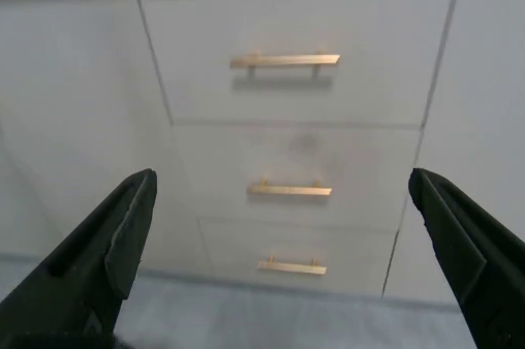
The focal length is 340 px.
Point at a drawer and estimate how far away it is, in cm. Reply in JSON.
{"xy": [381, 32], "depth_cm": 45.1}
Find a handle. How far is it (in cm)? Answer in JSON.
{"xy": [269, 264], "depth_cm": 81.8}
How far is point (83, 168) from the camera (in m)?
0.71
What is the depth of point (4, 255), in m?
1.08
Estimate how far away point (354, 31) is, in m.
0.46
